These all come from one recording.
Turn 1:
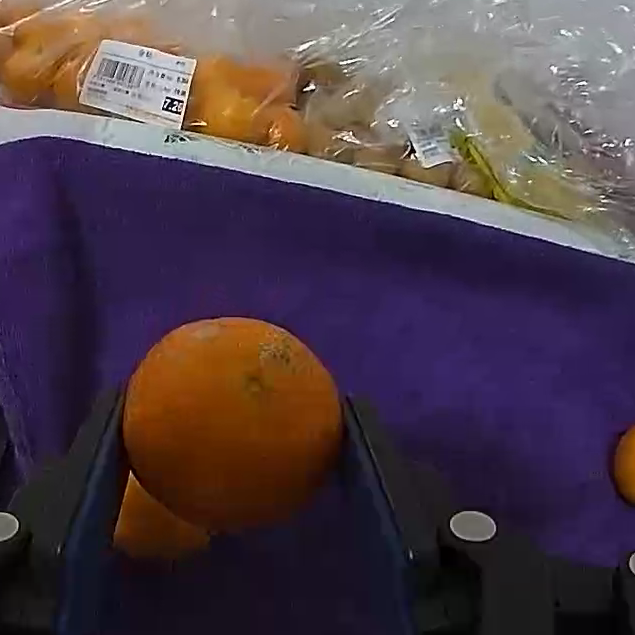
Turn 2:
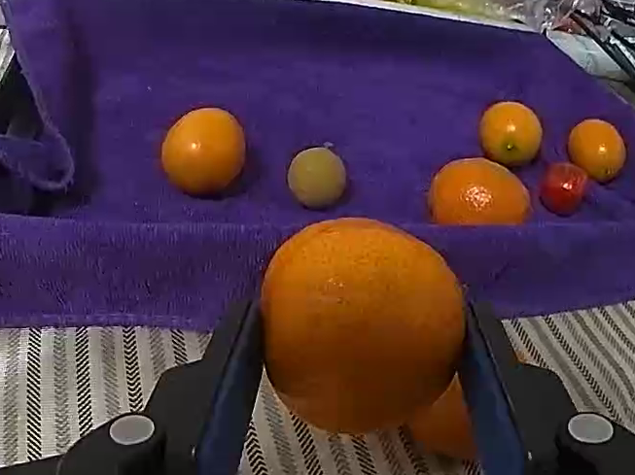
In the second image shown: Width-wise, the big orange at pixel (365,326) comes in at 3.8 centimetres.
